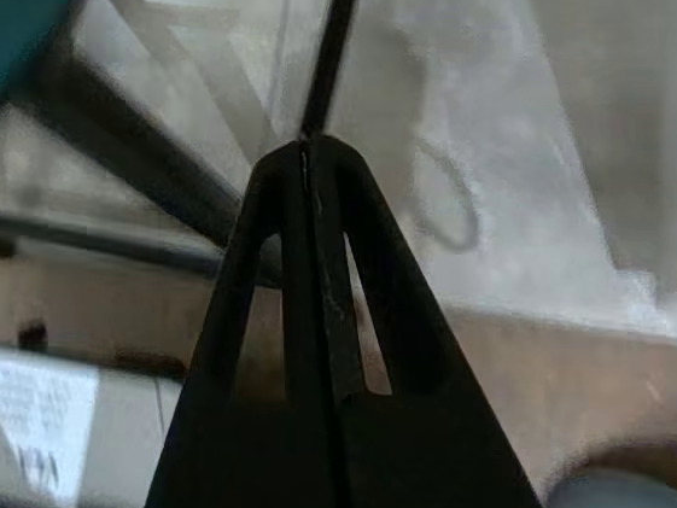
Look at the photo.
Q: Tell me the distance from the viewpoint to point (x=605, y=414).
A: 71.1 cm
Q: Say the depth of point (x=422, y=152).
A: 77.8 cm
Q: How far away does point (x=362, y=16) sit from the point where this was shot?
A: 81.6 cm
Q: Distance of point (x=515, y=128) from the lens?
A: 76.3 cm
